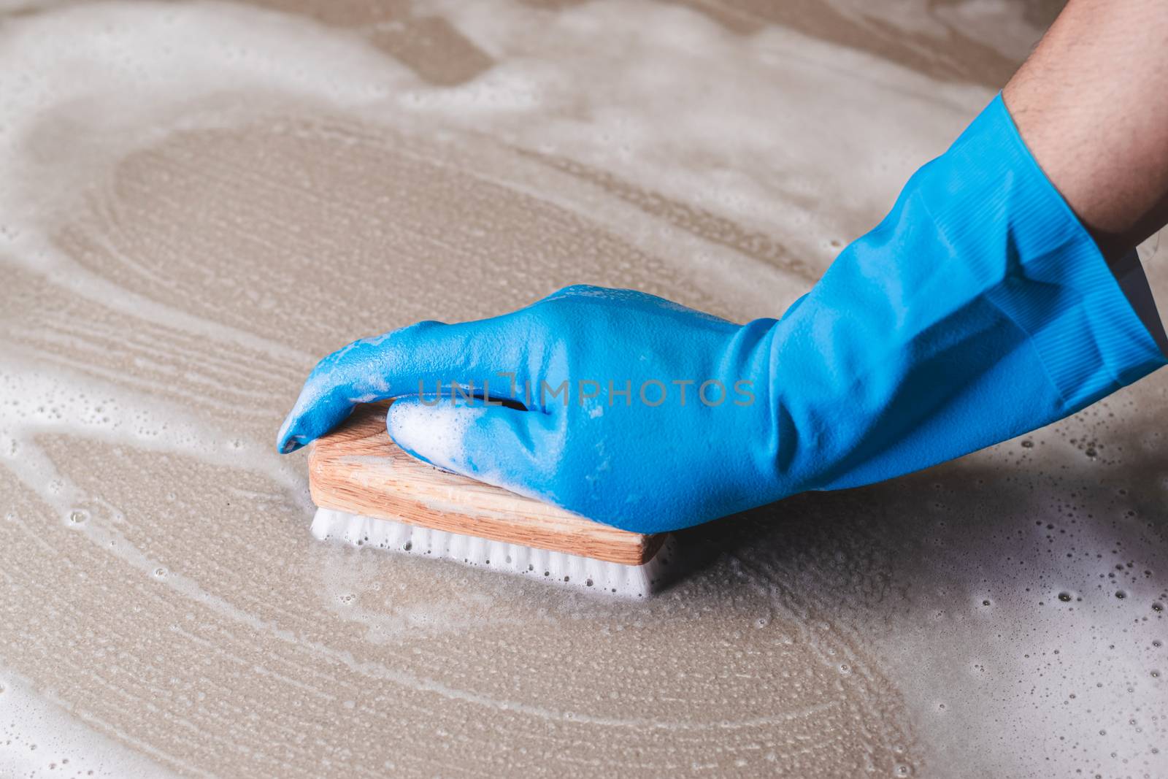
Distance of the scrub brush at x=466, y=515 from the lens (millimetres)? About 512 millimetres.
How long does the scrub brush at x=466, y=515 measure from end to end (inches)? Looks like 4.9 inches.
